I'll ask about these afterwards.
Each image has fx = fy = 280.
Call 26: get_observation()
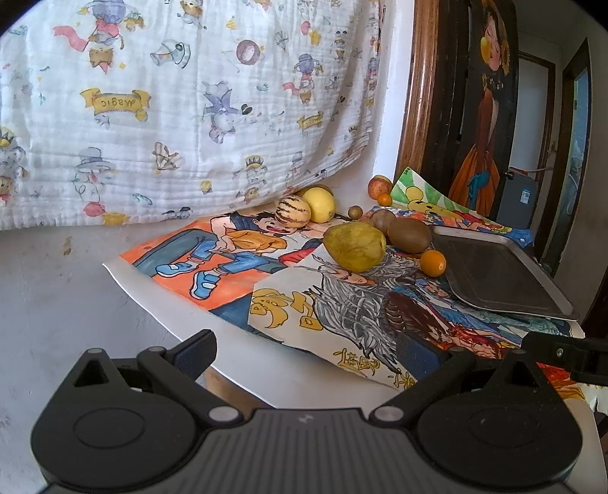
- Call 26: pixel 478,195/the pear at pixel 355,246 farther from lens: Pixel 478,195
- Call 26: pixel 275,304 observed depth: 0.217 m
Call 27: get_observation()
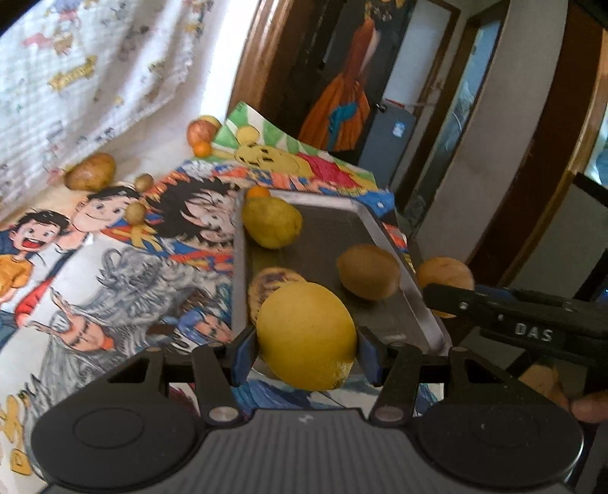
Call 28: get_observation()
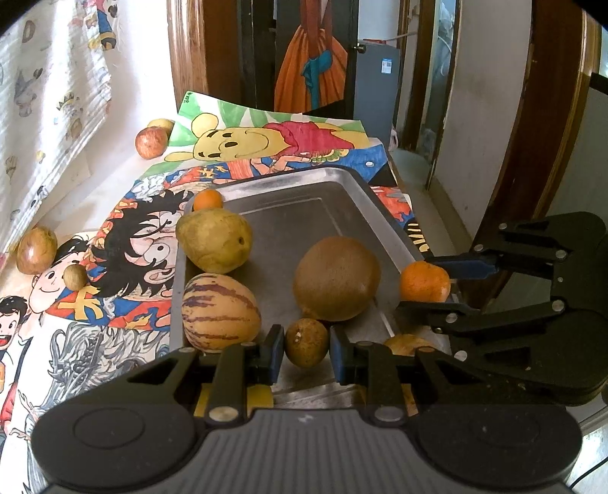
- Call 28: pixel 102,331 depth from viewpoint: 0.184 m
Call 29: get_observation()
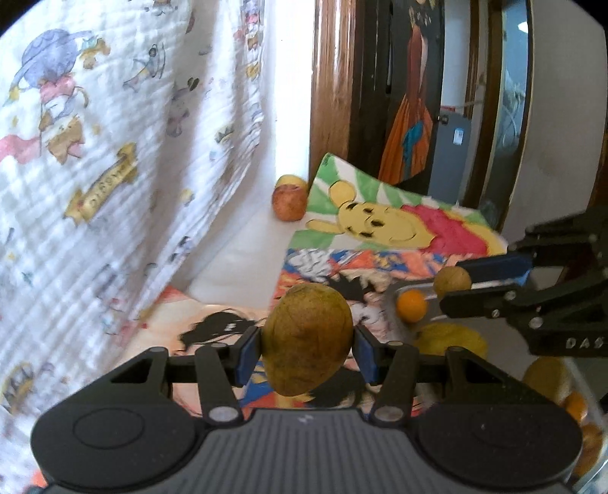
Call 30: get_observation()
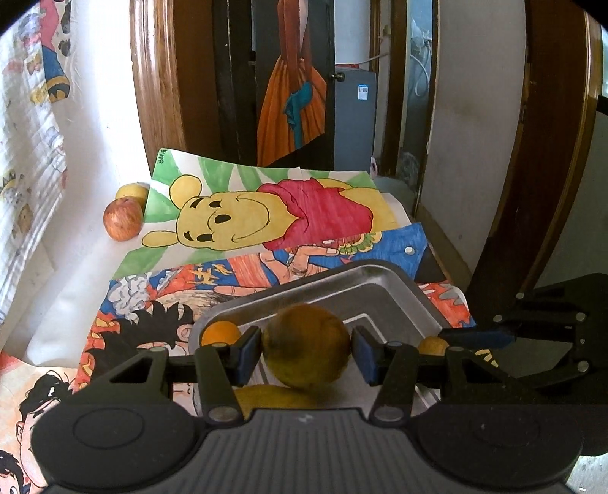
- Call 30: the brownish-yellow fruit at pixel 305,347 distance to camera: 0.138 m
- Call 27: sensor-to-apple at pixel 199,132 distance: 0.491 m
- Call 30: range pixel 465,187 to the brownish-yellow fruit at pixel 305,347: 1.234 m
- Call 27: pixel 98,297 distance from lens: 0.182 m
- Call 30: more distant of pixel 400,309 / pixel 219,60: Pixel 219,60
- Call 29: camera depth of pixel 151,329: 0.245 m
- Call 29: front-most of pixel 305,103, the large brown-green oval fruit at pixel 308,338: The large brown-green oval fruit at pixel 308,338
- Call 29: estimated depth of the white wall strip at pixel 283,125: 0.508 m
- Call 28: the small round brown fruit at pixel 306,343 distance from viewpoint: 0.139 m
